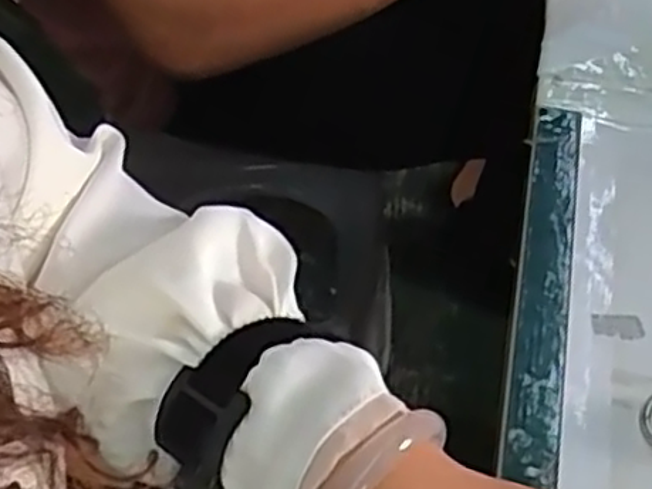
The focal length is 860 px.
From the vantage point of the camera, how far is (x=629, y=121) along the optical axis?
479 millimetres

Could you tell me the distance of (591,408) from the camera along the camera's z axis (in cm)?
36.3

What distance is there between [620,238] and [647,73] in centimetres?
14.0

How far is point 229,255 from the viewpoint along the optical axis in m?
0.342

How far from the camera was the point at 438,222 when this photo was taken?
136.6 cm

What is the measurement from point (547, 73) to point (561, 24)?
0.049 metres

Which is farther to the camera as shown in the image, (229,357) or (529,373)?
(529,373)

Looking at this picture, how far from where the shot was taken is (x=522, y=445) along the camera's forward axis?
35.5cm

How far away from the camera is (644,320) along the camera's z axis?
0.393 metres

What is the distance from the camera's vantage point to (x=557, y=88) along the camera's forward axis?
1.617 feet

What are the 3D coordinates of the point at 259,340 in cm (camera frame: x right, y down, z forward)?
(-2.2, 3.3, 31.0)

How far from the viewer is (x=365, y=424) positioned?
0.908 feet

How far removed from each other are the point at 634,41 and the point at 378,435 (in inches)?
13.75

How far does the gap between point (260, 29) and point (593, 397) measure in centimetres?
32.5

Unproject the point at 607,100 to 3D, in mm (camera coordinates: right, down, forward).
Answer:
(165, -84, 486)

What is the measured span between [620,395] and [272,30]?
0.329m

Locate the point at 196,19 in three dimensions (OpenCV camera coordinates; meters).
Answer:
(-0.082, -0.146, 0.558)

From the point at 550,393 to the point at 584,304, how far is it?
0.049 m

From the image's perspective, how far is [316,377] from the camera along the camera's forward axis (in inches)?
11.28
